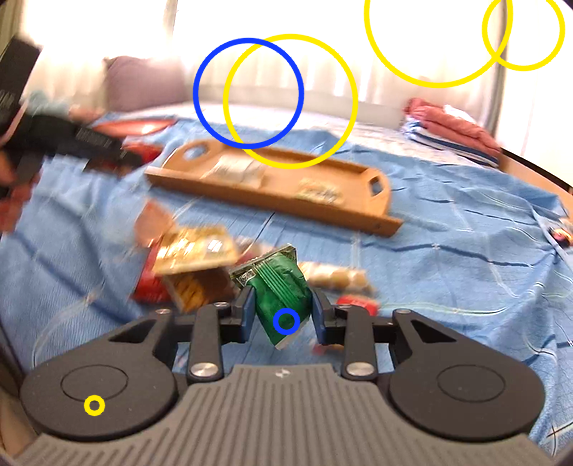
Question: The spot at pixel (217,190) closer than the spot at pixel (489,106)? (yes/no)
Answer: yes

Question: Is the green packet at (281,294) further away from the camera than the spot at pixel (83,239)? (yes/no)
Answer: no

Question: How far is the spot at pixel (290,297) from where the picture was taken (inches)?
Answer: about 5.1 inches

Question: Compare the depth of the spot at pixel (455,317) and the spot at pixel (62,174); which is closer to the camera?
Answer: the spot at pixel (455,317)

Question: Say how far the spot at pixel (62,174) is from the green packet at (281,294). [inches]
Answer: about 19.9 inches

